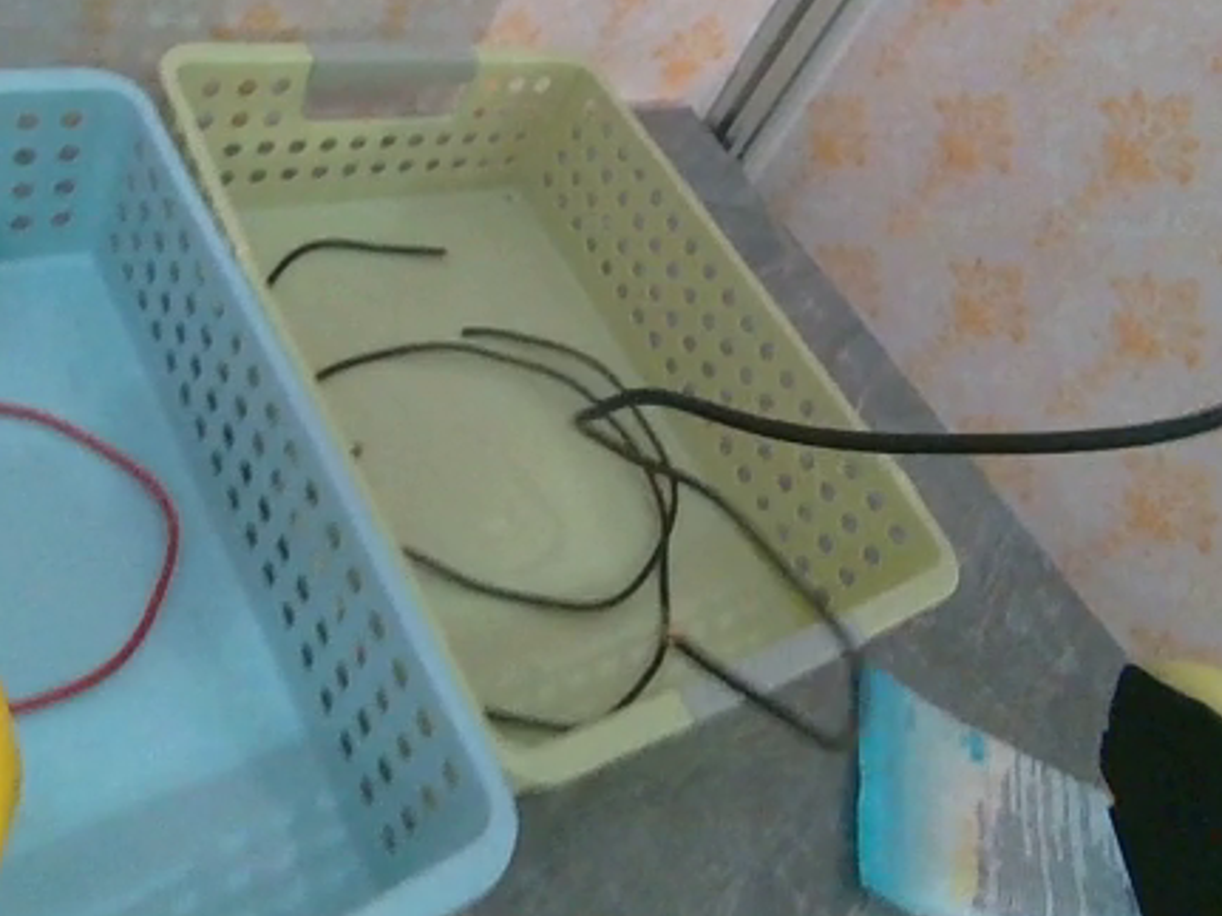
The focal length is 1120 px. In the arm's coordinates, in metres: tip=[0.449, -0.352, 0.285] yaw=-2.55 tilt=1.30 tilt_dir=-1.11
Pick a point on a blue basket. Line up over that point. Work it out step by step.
Blue basket: at (256, 534)
Spot straight below the gripper: below the picture
Gap right in the picture ≈ 0.000 m
Gap up in the picture ≈ 0.174 m
Picture right, in the arm's axes = (cos(yaw), sin(yaw)) = (cos(-2.55), sin(-2.55)) = (-0.830, -0.558)
Picture up, in the arm's axes = (-sin(yaw), cos(yaw)) = (0.558, -0.830)
Move = gap right × picture right + gap up × picture up = 0.000 × (-0.830, -0.558) + 0.174 × (0.558, -0.830) = (0.097, -0.144) m
New position = tip + move = (0.449, -0.352) + (0.097, -0.144) = (0.546, -0.496) m
Length of the move = √(0.097² + (-0.144)²) = 0.174 m
Lined up before moving (within 0.02 m)? 0.174 ≥ 0.02, so no
